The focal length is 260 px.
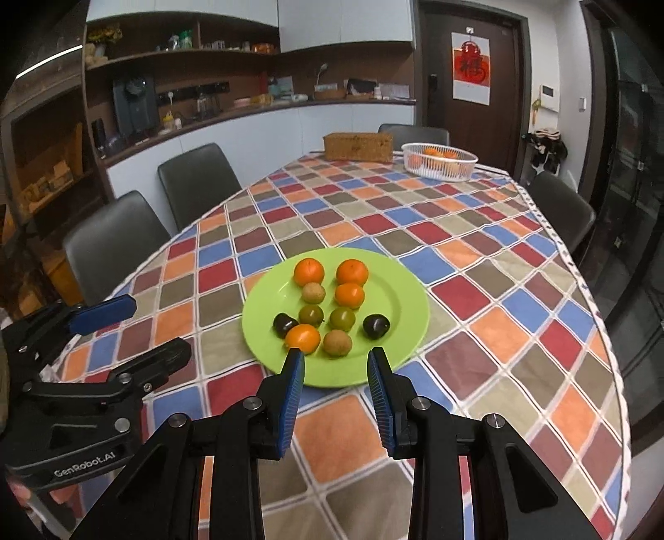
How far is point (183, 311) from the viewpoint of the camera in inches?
12.40

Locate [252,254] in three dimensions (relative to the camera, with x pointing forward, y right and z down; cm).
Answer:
(40.9, -13.9, -5.2)

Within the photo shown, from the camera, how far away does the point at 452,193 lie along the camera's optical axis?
1.925ft

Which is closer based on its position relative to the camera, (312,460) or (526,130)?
(312,460)

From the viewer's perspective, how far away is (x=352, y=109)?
60.06 inches

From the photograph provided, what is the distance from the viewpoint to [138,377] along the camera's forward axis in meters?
0.086

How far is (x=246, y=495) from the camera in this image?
4.3 cm

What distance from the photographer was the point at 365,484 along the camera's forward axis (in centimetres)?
15.7

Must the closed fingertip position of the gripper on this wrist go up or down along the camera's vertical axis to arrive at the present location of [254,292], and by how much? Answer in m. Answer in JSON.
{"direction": "up", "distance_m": 0.028}

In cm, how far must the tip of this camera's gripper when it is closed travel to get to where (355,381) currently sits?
9.6

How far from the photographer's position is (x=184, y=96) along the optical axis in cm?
103.9

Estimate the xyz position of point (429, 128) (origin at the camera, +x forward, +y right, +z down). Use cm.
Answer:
(100.3, 44.9, -75.6)

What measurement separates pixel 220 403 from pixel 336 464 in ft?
0.413

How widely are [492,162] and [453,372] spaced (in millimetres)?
2305

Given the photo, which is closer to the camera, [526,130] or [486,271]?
[486,271]

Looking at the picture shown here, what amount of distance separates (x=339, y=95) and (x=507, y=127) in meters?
1.437

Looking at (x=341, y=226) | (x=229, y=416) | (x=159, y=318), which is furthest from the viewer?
(x=341, y=226)

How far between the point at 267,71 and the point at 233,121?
112.7cm

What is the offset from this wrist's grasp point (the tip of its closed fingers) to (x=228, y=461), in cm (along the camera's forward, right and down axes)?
(-7.7, -3.0, 1.0)

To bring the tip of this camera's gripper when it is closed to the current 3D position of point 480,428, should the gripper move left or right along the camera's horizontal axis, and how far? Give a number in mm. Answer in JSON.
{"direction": "right", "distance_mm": 47}

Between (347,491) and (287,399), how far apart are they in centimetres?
14.2

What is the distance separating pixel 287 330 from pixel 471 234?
37.7 cm

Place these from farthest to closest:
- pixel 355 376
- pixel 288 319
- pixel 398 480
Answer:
1. pixel 288 319
2. pixel 355 376
3. pixel 398 480

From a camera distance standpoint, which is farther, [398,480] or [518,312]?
[518,312]

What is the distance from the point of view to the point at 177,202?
0.843m

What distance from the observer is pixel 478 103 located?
146.9 cm

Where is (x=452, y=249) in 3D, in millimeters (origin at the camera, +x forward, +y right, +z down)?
(391, 193, -61)
